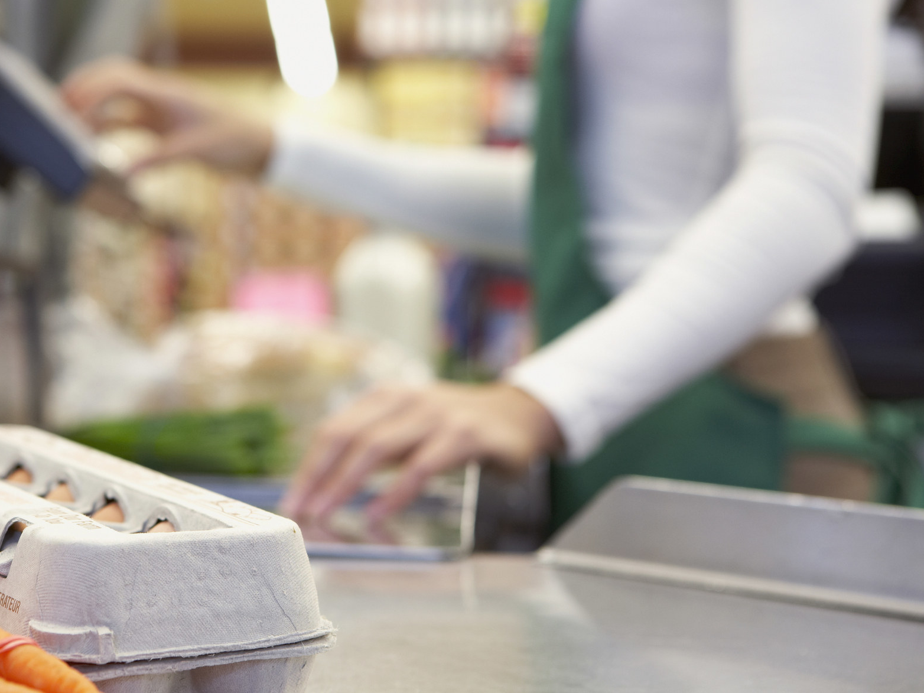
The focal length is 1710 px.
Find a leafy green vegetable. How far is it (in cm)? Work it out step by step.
Pixel: (194, 441)
Edge pixels: (66, 434), (284, 444)
Apparent size = √((284 − 66)² + (444 − 434)²) = 218 px
Real size ≈ 16.1 cm
Distance = focal length × real size ÷ apparent size = 1710 × 16.1 ÷ 218 = 126.3 cm
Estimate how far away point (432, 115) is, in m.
3.316
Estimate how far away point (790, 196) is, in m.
1.100
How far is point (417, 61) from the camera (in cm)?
344.0
